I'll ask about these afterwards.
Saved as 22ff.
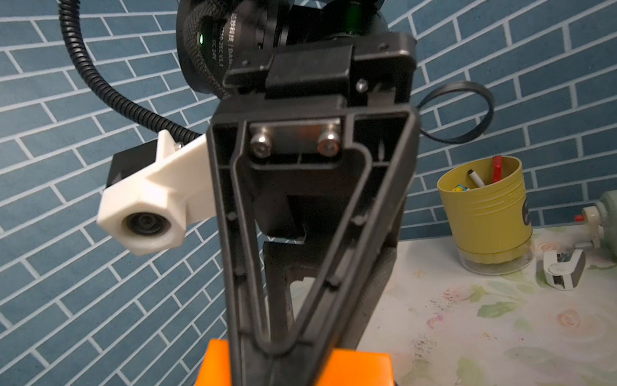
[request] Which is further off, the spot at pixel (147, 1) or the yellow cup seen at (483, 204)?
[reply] spot at pixel (147, 1)
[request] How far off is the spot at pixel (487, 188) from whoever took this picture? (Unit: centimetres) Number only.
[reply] 42.5
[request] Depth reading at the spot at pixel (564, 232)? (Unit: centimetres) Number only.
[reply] 49.6
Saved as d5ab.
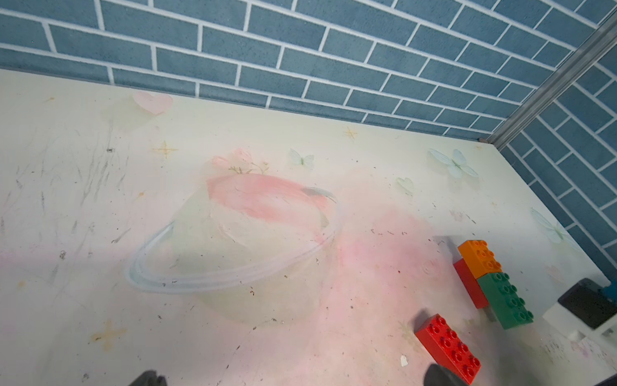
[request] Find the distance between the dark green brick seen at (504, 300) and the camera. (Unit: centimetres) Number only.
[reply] 34.4
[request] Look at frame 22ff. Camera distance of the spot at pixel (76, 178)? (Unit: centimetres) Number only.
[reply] 49.3
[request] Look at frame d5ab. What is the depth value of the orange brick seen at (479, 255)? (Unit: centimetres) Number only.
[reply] 37.7
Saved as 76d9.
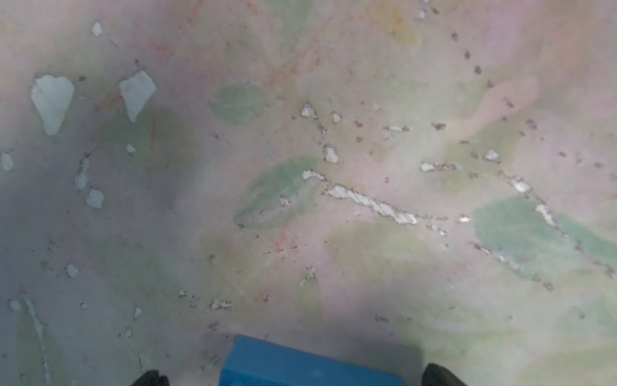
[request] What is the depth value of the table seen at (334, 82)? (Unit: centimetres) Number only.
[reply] 9.2
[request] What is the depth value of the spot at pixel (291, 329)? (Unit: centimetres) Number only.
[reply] 9.7
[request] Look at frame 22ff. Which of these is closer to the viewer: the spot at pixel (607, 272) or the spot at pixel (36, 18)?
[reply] spot at pixel (607, 272)
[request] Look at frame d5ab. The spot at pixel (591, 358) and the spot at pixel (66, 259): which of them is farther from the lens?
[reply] spot at pixel (591, 358)
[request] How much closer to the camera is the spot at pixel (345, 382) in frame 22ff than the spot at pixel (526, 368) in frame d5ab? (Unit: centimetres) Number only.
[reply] 27.4
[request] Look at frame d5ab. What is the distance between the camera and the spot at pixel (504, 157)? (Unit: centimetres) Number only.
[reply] 76.0
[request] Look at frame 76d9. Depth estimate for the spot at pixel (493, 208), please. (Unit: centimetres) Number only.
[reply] 9.1
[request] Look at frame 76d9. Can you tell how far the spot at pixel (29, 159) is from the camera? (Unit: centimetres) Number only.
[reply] 10.1
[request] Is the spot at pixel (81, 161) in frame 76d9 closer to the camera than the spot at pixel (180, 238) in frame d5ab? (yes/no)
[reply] yes
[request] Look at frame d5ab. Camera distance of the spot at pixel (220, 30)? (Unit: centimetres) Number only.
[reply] 40.3
